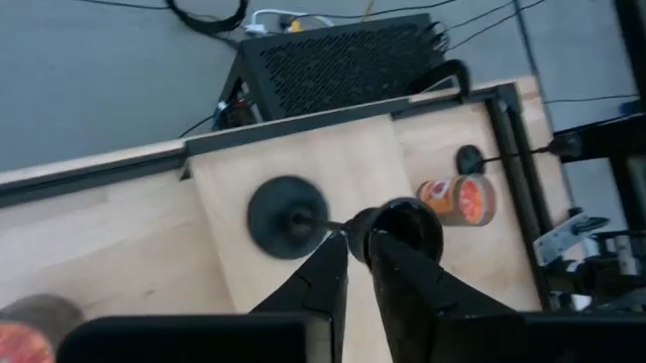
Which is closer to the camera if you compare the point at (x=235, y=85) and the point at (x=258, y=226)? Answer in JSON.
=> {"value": "point at (x=258, y=226)"}
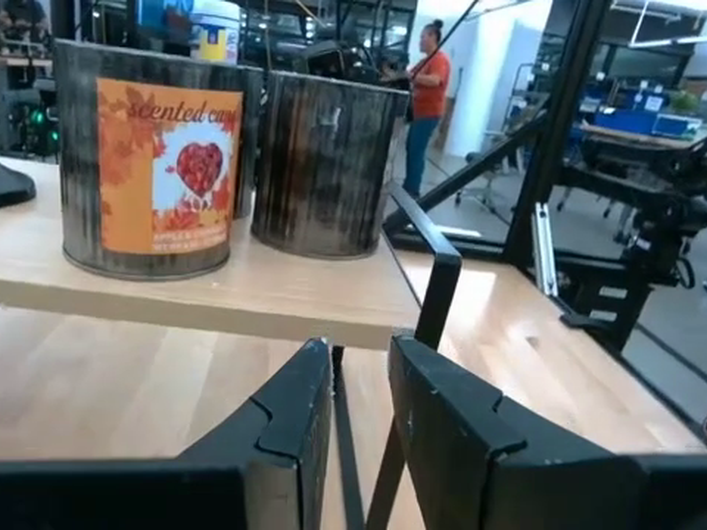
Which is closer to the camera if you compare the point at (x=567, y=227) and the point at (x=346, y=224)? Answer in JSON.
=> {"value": "point at (x=346, y=224)"}
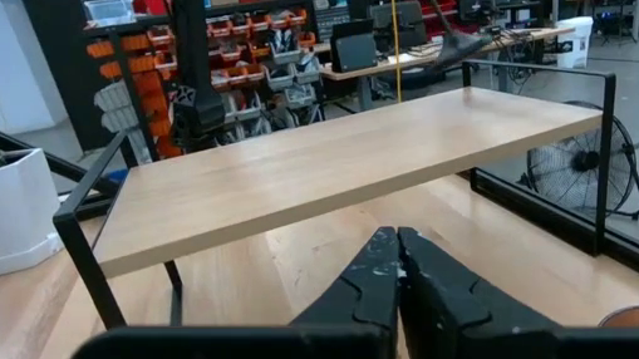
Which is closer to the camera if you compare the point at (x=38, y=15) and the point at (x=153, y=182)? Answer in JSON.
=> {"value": "point at (x=153, y=182)"}
